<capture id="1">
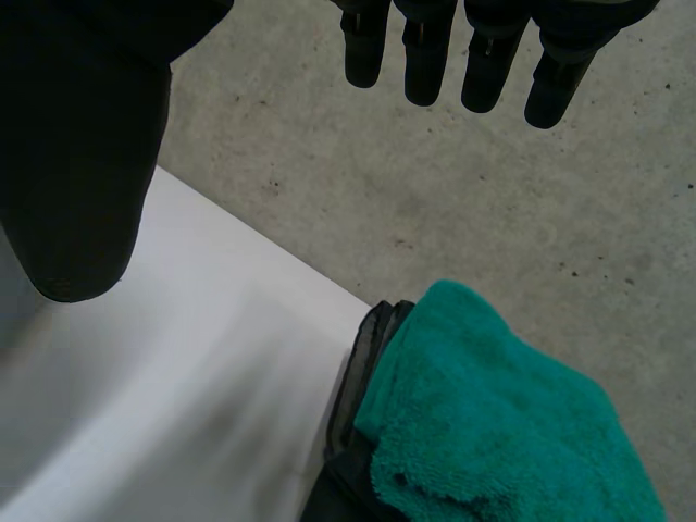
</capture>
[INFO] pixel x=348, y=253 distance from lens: 65.1 cm
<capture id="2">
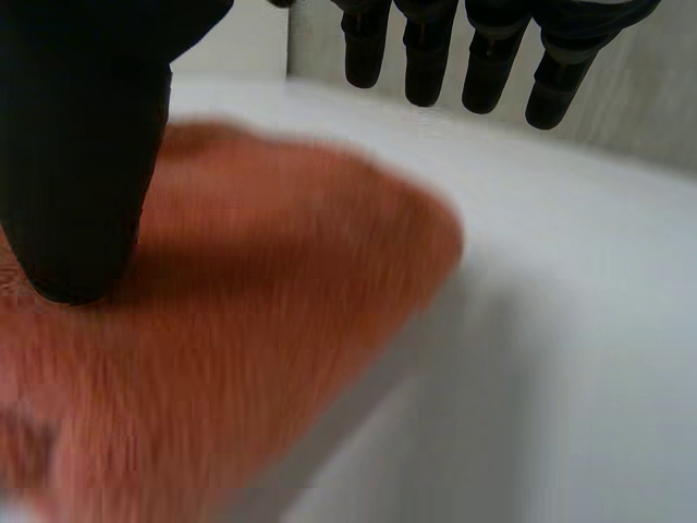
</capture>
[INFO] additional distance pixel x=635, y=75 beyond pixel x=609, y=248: 17.9 cm
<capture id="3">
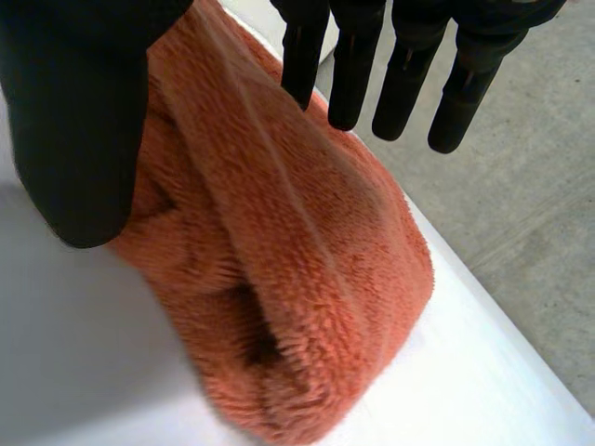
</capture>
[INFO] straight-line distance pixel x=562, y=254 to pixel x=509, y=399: 37.5 cm
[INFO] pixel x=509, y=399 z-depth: 28.9 cm
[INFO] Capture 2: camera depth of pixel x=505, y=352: 20.2 cm
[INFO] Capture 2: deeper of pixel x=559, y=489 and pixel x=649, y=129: pixel x=649, y=129
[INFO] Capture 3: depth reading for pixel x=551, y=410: 36.3 cm
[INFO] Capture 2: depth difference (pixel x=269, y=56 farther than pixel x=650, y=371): 60.6 cm
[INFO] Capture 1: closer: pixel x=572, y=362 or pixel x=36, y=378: pixel x=36, y=378
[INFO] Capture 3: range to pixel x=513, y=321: 58.6 cm
